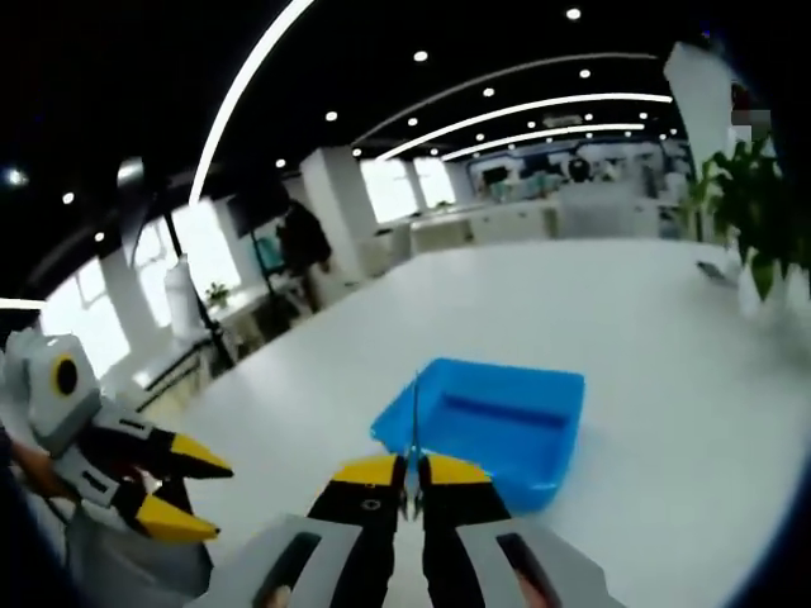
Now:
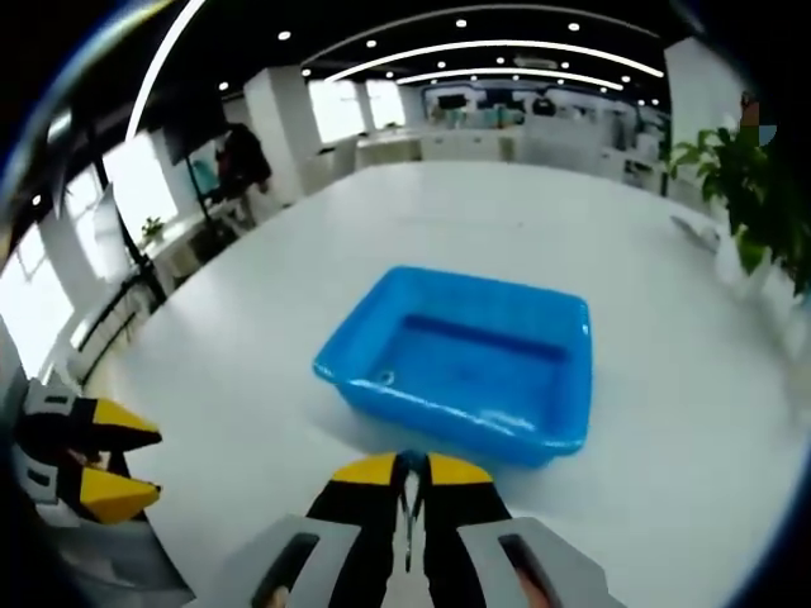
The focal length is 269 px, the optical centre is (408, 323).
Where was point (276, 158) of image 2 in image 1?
[336, 238]
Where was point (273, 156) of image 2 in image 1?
[332, 235]
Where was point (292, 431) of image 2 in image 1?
hidden
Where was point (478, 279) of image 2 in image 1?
[496, 366]
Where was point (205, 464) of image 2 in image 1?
[271, 496]
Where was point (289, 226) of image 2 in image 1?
[352, 312]
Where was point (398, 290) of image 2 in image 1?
[439, 377]
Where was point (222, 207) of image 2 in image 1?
[285, 283]
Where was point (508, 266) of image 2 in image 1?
[534, 349]
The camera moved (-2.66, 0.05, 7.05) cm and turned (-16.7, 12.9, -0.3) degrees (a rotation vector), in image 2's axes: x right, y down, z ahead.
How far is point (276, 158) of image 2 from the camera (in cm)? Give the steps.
In image 1: (336, 238)
Lens distortion: too large to triangulate
Estimated depth ≈ 289.1 cm
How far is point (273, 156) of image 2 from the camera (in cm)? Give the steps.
In image 1: (332, 235)
Lens distortion: too large to triangulate
Estimated depth ≈ 287.1 cm
